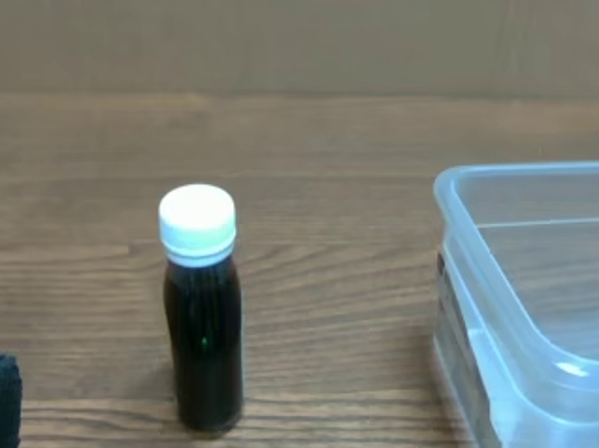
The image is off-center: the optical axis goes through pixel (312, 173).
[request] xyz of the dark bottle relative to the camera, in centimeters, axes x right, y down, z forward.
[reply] (-4.2, 4.7, 23.9)
